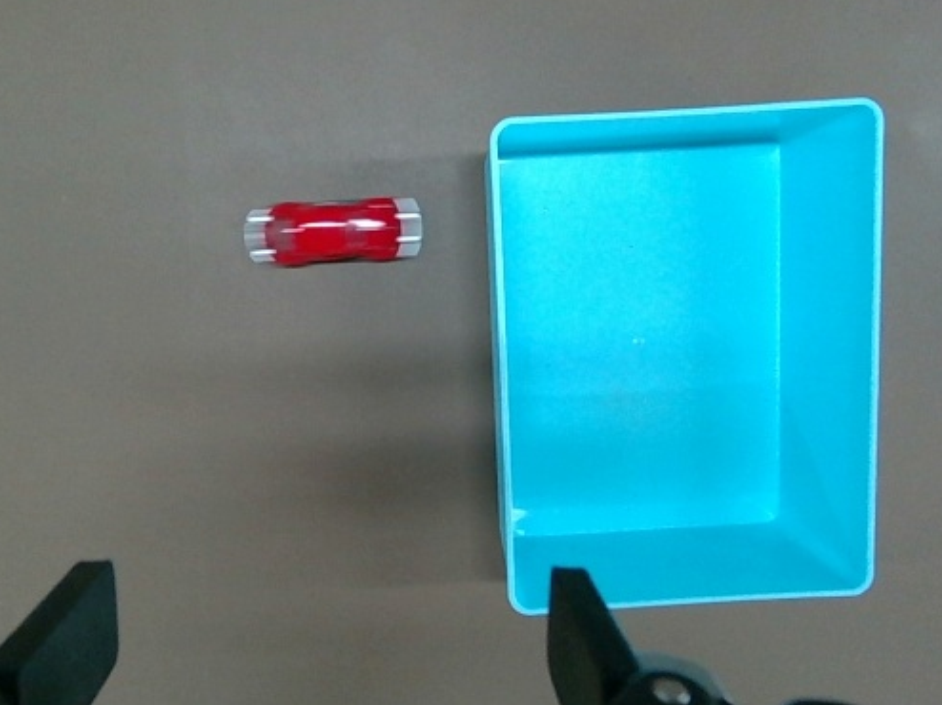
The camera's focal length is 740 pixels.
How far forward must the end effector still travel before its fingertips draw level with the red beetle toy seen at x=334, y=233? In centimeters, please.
35.9 centimeters.
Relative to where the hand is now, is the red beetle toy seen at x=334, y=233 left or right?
Left.
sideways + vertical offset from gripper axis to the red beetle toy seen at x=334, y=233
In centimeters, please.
Left by 2.3 centimeters and up by 7.7 centimeters.
